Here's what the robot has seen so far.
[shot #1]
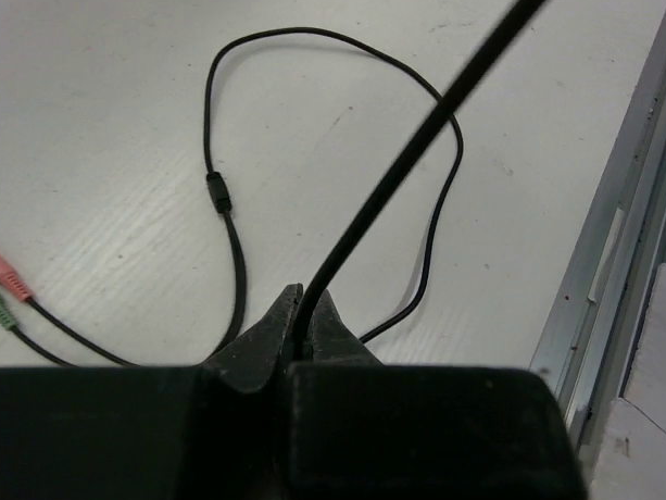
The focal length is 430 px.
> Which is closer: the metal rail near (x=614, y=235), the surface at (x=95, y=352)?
surface at (x=95, y=352)
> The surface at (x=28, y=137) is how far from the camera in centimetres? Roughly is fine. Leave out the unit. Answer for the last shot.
21
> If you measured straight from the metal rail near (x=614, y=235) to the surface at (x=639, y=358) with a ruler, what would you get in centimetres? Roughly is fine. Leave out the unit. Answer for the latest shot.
7
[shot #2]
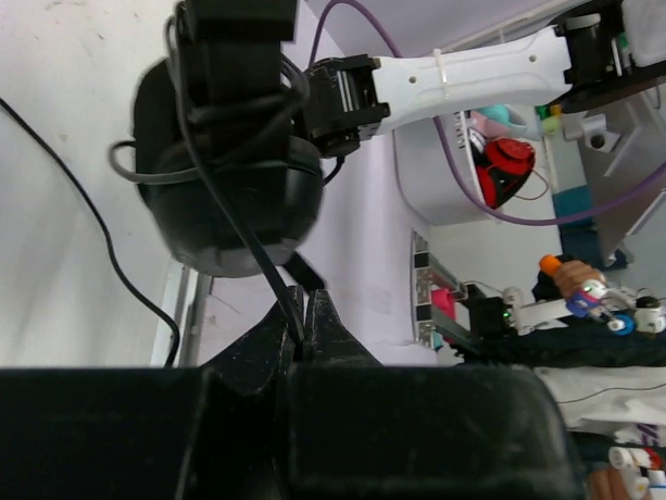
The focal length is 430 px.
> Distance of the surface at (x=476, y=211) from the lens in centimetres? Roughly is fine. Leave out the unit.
82
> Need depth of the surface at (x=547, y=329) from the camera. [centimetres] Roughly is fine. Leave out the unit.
105
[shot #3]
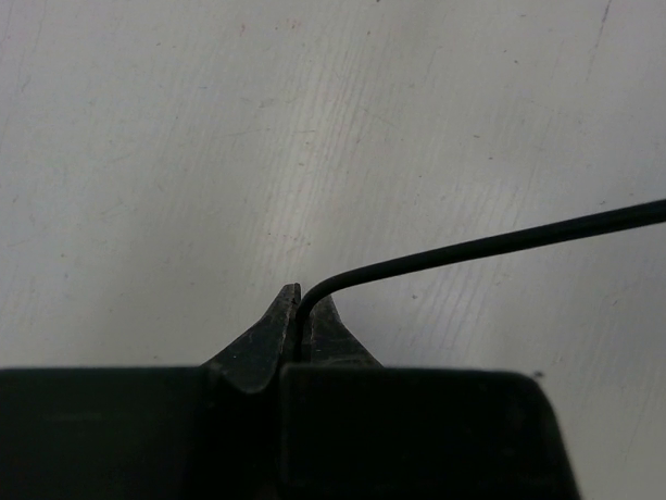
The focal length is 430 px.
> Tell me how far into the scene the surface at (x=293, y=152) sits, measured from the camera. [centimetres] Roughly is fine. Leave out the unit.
18
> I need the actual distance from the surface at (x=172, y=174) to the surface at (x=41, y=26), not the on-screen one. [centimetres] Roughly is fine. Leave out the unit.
9
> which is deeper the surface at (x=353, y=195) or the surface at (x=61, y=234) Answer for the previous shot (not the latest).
surface at (x=353, y=195)
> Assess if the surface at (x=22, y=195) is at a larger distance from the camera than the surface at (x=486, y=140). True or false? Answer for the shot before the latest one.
False
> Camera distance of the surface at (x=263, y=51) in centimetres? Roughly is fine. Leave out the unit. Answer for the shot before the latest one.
15
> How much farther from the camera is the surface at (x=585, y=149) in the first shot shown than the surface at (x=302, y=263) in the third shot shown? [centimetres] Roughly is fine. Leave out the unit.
10
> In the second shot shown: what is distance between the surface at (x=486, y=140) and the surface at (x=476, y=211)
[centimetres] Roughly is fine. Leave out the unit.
14
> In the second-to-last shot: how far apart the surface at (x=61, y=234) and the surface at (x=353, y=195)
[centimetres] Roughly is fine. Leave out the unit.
46
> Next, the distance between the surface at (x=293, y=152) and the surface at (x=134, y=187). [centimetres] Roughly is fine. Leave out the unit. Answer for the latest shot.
7
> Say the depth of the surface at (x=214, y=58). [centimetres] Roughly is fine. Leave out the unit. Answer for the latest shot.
18
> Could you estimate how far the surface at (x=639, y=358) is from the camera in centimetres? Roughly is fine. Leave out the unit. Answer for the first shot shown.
23
